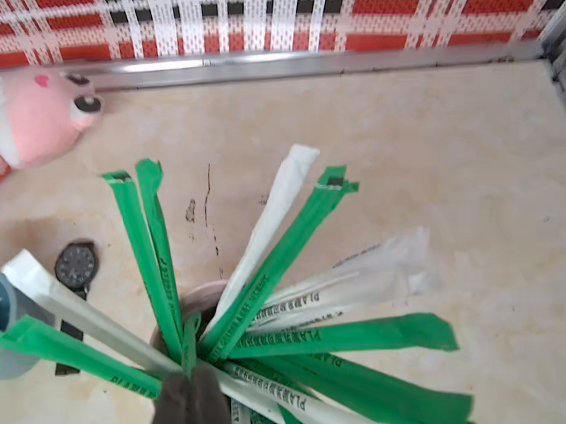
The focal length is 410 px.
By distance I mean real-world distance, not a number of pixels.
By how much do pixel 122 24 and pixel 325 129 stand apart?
0.882ft

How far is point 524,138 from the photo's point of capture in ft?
1.545

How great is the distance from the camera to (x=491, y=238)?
42.8 cm

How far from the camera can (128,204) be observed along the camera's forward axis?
18.9 cm

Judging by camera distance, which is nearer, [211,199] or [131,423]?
[131,423]

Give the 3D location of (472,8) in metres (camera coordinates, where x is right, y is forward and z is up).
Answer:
(0.198, 0.495, 0.209)

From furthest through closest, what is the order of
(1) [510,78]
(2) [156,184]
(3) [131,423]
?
(1) [510,78]
(3) [131,423]
(2) [156,184]

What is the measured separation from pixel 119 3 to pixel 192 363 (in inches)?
15.01

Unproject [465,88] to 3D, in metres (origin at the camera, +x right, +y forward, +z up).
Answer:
(0.185, 0.489, 0.125)

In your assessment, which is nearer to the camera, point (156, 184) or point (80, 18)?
point (156, 184)

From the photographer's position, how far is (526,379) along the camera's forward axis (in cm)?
38.7

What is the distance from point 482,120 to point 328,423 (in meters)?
0.378

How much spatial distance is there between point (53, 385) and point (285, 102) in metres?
0.348

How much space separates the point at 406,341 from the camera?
19.1 centimetres

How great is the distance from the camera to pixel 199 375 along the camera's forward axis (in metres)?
0.093

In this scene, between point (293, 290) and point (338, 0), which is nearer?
point (293, 290)

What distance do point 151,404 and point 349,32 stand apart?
427mm

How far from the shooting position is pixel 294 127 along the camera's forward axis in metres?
0.453

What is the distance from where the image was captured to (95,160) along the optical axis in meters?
0.414

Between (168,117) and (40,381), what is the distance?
0.900ft

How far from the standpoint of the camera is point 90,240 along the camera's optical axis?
382mm

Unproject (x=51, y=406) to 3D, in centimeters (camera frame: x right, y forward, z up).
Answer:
(-19.7, 33.0, -15.5)

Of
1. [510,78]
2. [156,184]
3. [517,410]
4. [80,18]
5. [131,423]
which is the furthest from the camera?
[510,78]
